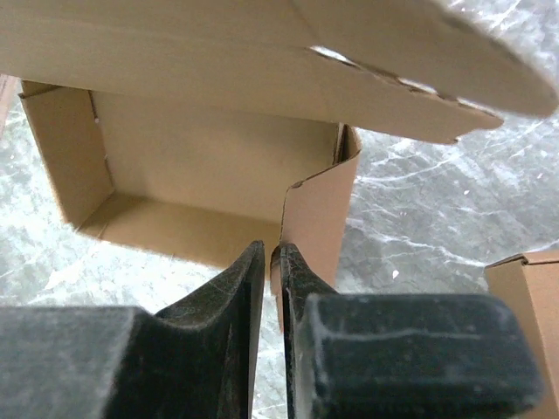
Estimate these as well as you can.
| lens-to-box @ (x=522, y=279) distance (m) | 0.167 |
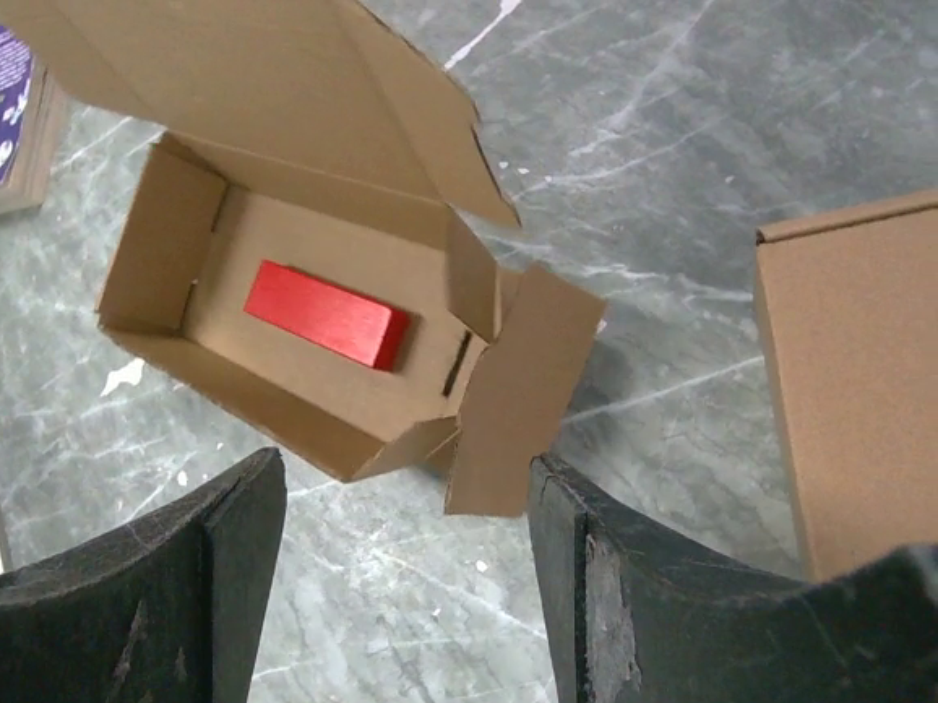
| lens-to-box @ (x=846, y=299) distance (m) | 0.169 |
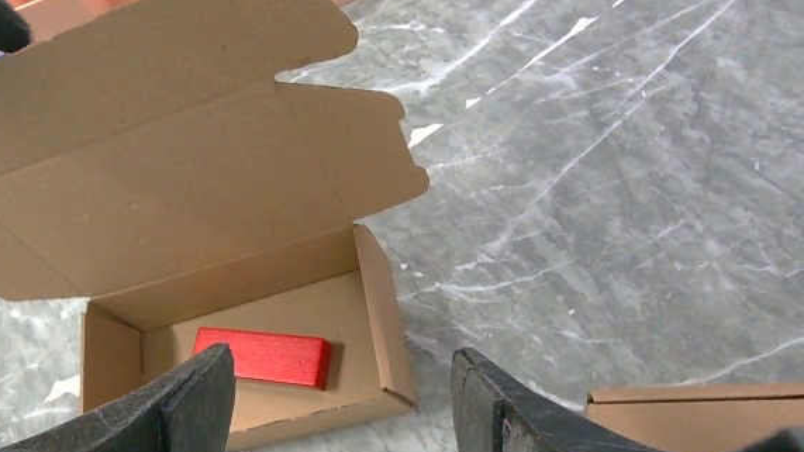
| lens-to-box @ (x=173, y=186) distance (m) | 0.256 |
